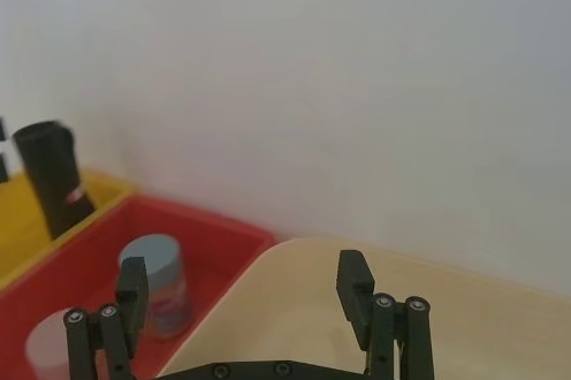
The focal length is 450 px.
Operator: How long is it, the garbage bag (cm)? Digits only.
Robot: 11
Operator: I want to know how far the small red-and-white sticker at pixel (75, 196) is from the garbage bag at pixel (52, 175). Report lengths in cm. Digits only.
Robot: 3
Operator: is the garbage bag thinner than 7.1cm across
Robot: yes
